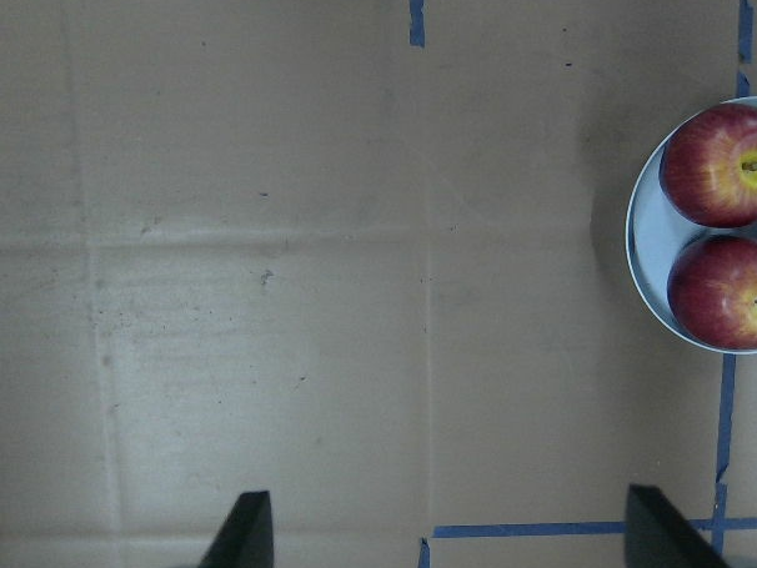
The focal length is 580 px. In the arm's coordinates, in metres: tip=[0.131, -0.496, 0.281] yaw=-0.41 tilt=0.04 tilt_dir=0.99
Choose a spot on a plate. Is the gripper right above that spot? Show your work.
Plate: at (656, 231)
Going straight down, the gripper lands at: (416, 343)
Gap right in the image ~ 0.177 m
Gap up in the image ~ 0.081 m
Image right, in the arm's axes = (cos(yaw), sin(yaw)) = (cos(-0.41), sin(-0.41)) = (0.917, -0.399)
Image up, in the arm's axes = (-sin(yaw), cos(yaw)) = (0.399, 0.917)
Move = gap right * image right + gap up * image up = 0.177 * (0.917, -0.399) + 0.081 * (0.399, 0.917) = (0.195, 0.004) m
Goal = tip + move = (0.131, -0.496) + (0.195, 0.004) = (0.326, -0.492) m
Length of the move = sqrt(0.195**2 + 0.004**2) = 0.195 m
Lined up (within 0.02 m)? 0.195 >= 0.02, so no
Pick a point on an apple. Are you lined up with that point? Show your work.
Apple: at (731, 159)
Going straight down, the gripper lands at: (416, 343)
Gap right in the image ~ 0.195 m
Gap up in the image ~ 0.123 m
Image right, in the arm's axes = (cos(yaw), sin(yaw)) = (cos(-0.41), sin(-0.41)) = (0.917, -0.399)
Image up, in the arm's axes = (-sin(yaw), cos(yaw)) = (0.399, 0.917)
Move = gap right * image right + gap up * image up = 0.195 * (0.917, -0.399) + 0.123 * (0.399, 0.917) = (0.228, 0.035) m
Goal = tip + move = (0.131, -0.496) + (0.228, 0.035) = (0.359, -0.461) m
Length of the move = sqrt(0.228**2 + 0.035**2) = 0.231 m
Lined up (within 0.02 m)? 0.231 >= 0.02, so no
